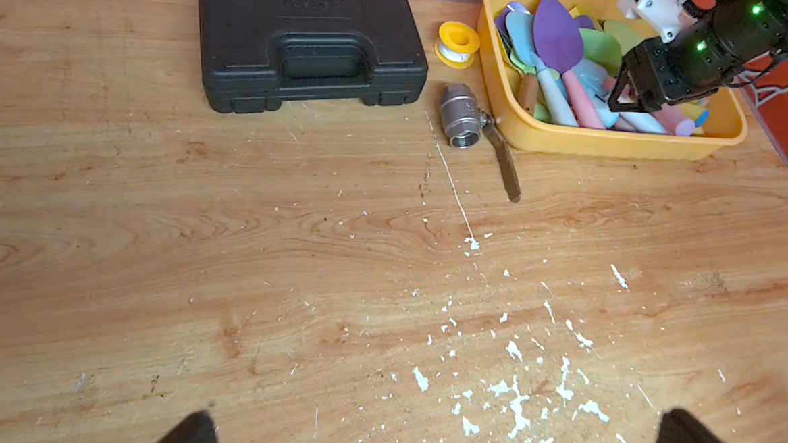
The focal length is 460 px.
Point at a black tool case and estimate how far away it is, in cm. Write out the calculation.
Pixel: (306, 16)
Edges: (200, 29), (413, 20)
Size in pixels = √((413 - 200)² + (29 - 20)²) = 213 px
Actual size ≈ 22.7 cm
Depth = focal length · actual size / size in pixels = 460 · 22.7 / 213 = 49.0 cm
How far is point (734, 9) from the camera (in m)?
0.416
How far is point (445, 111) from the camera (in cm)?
52.3
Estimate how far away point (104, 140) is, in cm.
43.4
